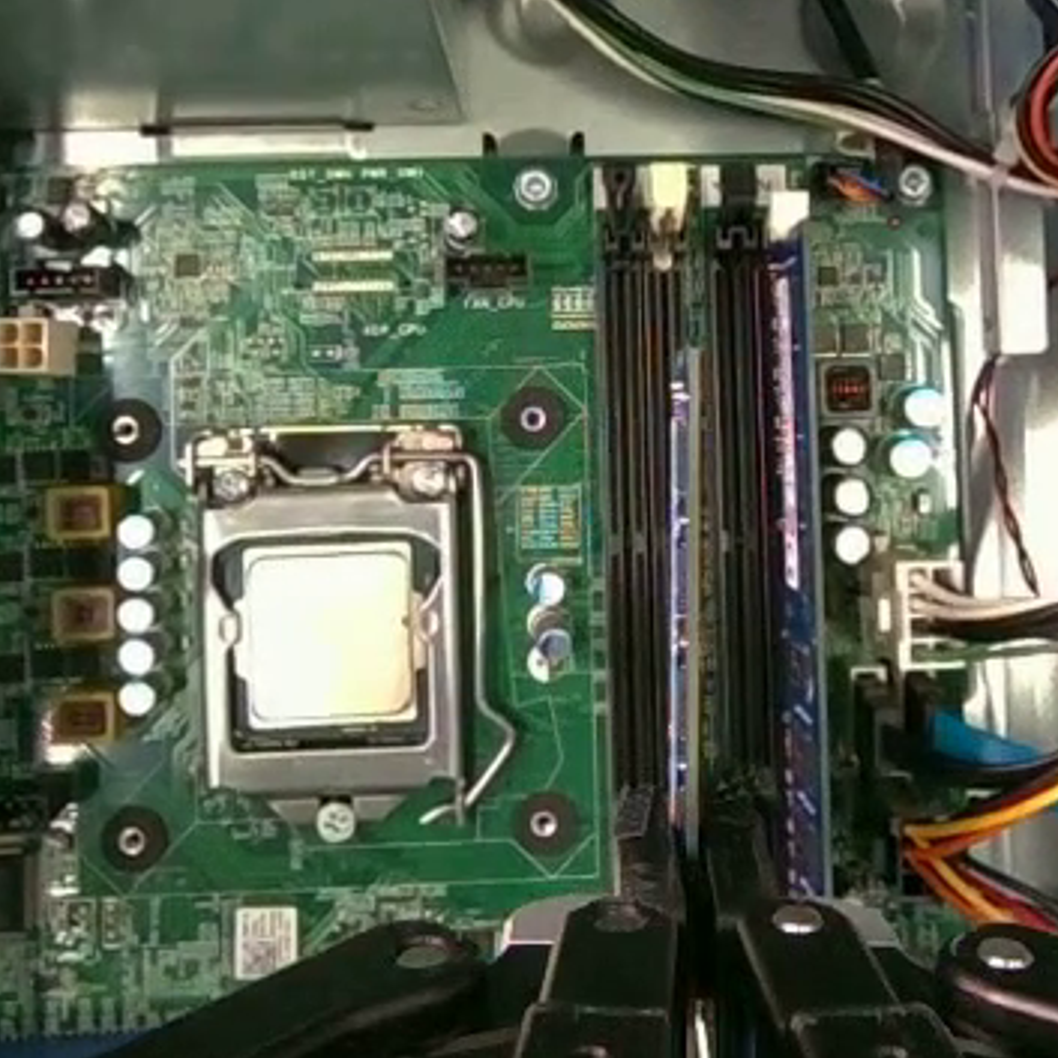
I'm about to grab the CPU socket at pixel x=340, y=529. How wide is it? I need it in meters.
0.048 m

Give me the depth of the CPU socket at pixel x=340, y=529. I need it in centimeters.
21.5 cm

